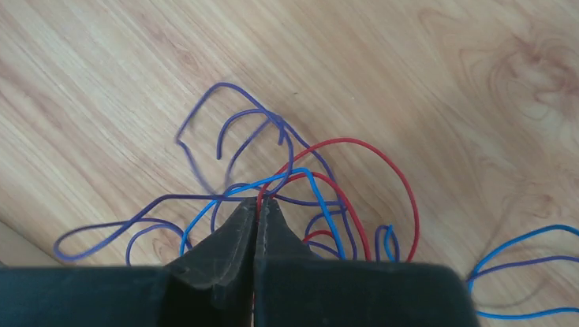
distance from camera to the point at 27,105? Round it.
17 centimetres

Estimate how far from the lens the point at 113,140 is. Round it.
17 centimetres

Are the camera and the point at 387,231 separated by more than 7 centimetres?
yep

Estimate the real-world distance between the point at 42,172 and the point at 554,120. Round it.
26 centimetres

